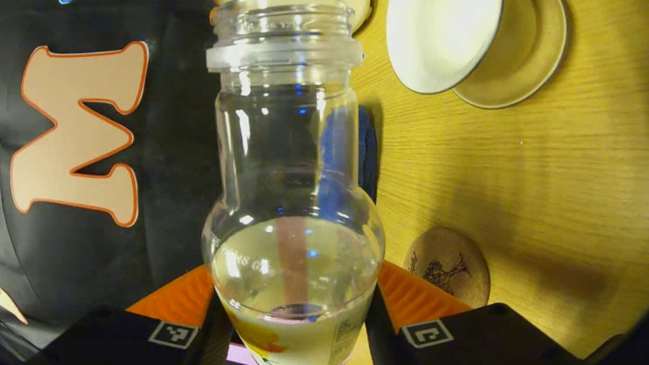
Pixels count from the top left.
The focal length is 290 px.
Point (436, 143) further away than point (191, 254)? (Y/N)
N.
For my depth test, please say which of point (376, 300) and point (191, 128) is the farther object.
Point (191, 128).
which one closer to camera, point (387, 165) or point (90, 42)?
Point (387, 165).
